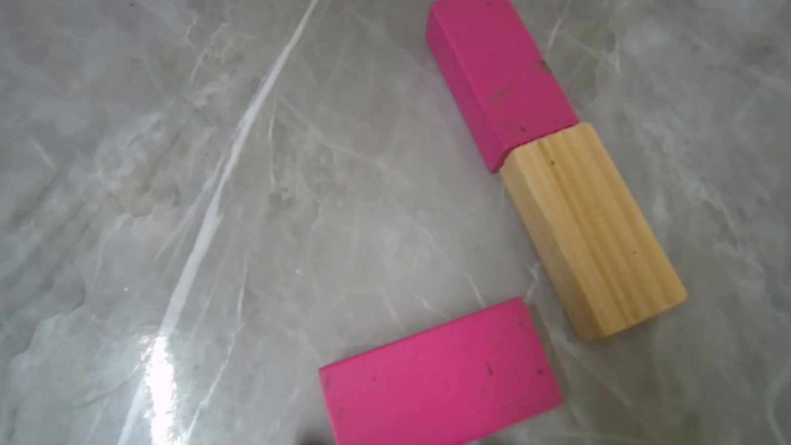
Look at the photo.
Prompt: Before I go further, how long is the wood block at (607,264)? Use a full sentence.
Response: The span of the wood block at (607,264) along its longest direction is 5.9 cm.

